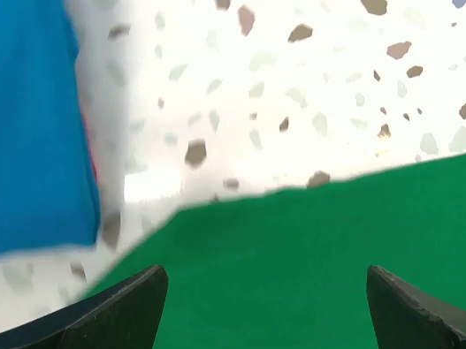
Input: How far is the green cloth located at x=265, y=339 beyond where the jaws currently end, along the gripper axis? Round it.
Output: 2cm.
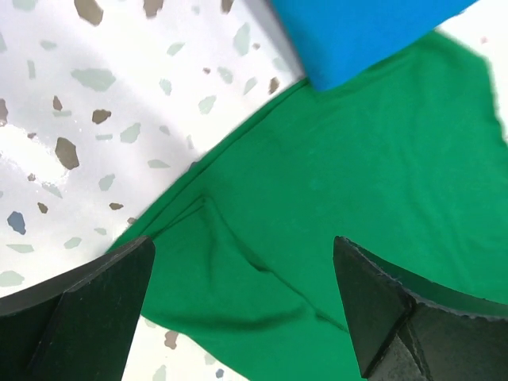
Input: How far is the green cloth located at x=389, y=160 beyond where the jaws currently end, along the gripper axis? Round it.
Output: 13cm.
